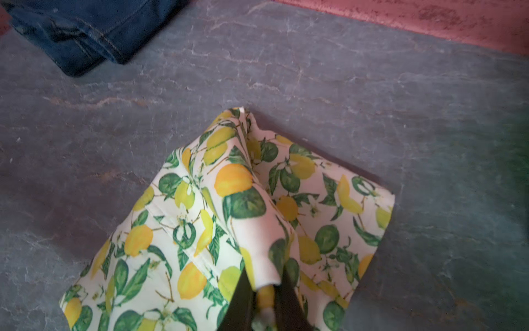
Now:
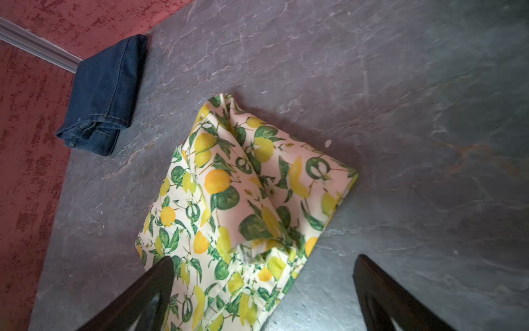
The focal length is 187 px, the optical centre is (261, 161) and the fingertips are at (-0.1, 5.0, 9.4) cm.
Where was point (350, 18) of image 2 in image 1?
[405, 131]
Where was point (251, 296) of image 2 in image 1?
out of view
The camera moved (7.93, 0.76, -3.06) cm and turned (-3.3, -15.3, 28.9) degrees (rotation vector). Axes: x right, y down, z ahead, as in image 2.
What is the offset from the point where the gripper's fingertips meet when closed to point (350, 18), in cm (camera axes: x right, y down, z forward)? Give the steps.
In image 1: (405, 131)
Lens distortion: small
Corrected for the turn = (405, 131) rotated by (3.3, 15.3, -28.9) degrees = (460, 8)
Disparity in x = 460 - 350 = 110 px
Pixels from centre = 460 - 261 = 199 px
Depth = (focal length · move right - pixels from centre · move ahead) / disparity = (187 · 7.93 - 199 · (-3.06)) / 110 = (1482.91 - (-608.94)) / 110 = 2091.85 / 110 = 19.0 cm
Right of the camera ≈ 9.2 cm
Down from the camera ≈ -13.7 cm
From the fingertips = (right, down, depth) - fingertips = (9.2, -13.7, 19.0) - (-0.1, 5.0, 9.4) = (9.3, -18.7, 9.6) cm
If I closed now, would that point be between the fingertips? no
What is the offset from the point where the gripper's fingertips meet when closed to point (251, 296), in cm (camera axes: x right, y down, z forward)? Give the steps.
In image 1: out of view, so can't triangulate
Estimated depth ≈ 17.4 cm
Right of the camera ≈ -0.9 cm
Down from the camera ≈ 11.9 cm
From the fingertips = (right, down, depth) - fingertips = (-0.9, 11.9, 17.4) - (-0.1, 5.0, 9.4) = (-0.8, 6.9, 8.0) cm
If I closed now, would that point be between the fingertips? no
